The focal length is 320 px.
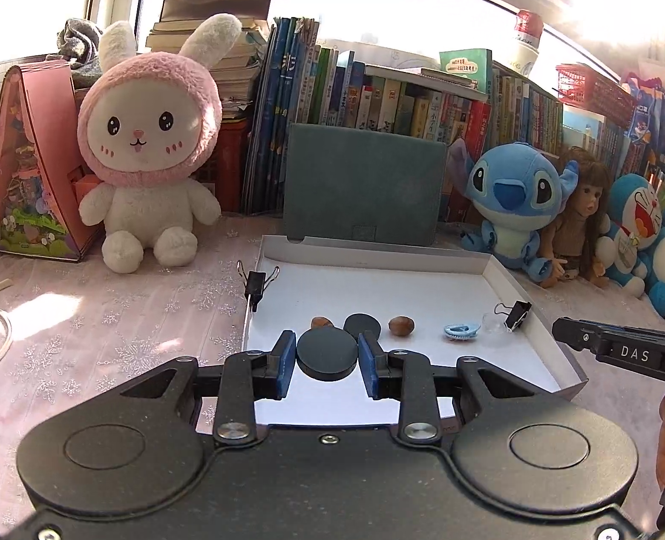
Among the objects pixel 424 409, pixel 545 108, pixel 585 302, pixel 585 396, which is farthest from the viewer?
pixel 545 108

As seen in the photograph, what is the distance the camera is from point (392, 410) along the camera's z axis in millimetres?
220

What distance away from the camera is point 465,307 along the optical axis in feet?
1.114

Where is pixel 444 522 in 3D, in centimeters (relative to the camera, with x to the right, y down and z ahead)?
(1.8, 4.0, 3.6)

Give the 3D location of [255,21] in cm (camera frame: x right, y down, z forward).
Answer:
(-10.5, -34.1, 33.0)

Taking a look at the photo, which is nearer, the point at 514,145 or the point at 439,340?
the point at 439,340

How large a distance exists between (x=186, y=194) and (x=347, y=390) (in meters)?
0.275

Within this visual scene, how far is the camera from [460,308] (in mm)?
336

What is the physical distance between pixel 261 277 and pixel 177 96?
193 millimetres

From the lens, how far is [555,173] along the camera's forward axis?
357 mm

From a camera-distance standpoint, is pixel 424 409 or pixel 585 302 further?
pixel 585 302

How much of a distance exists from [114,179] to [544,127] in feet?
2.349

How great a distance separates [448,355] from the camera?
27.4cm

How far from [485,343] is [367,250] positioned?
0.560 ft

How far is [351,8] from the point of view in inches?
20.25

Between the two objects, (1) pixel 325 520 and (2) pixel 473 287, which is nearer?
(1) pixel 325 520

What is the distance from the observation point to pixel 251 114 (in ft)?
1.288

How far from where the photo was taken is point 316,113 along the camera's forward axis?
42.0 centimetres

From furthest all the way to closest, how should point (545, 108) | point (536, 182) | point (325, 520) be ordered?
point (545, 108) > point (536, 182) > point (325, 520)

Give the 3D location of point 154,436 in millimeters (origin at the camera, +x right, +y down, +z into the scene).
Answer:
(-37, 35, 52)

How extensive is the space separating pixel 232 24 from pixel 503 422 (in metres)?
0.410

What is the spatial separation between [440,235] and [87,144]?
1.632 feet

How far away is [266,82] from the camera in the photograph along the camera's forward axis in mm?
366
